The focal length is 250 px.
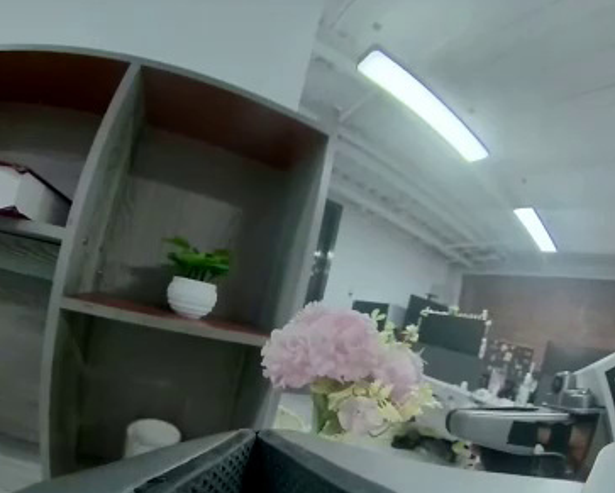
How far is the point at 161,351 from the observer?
0.314m

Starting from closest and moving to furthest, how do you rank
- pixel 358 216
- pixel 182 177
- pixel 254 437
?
pixel 254 437
pixel 182 177
pixel 358 216

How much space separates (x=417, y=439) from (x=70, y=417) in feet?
9.578

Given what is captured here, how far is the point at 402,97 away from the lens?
1566 millimetres

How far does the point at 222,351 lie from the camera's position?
358 millimetres

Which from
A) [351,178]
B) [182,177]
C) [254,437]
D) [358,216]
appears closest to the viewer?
[254,437]

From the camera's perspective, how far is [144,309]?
0.829 feet

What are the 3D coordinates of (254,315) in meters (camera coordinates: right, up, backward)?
(-0.081, -0.109, -0.388)

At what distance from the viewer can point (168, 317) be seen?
233 mm

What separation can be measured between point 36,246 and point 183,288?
241 millimetres

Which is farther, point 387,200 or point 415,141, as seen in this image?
point 387,200

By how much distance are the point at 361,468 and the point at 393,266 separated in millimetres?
4320

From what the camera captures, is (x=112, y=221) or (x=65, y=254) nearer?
(x=65, y=254)

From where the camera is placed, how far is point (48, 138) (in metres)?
0.268

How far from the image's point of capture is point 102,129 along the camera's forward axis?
8.30 inches

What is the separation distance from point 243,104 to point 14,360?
495 millimetres

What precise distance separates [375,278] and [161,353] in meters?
3.888

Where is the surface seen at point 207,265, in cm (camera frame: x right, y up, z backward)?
(-11.9, -2.0, -29.3)

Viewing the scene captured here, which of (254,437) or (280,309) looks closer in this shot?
(254,437)

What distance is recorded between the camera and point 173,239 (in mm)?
294

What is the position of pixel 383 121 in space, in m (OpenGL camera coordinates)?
(0.713, 1.148, -2.359)

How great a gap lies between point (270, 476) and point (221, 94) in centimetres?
36.6

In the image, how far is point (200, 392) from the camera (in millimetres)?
331
